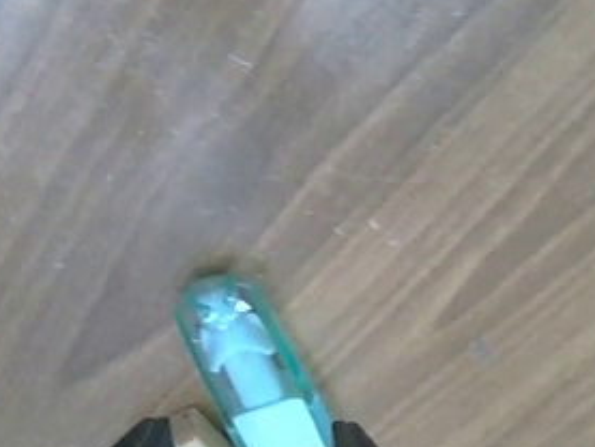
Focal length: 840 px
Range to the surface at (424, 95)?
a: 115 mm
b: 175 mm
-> b
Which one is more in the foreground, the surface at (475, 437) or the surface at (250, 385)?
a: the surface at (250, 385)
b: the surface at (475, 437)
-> a
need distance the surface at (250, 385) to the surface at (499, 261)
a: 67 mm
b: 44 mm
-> a
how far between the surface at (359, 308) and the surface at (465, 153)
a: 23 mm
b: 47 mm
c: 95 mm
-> b
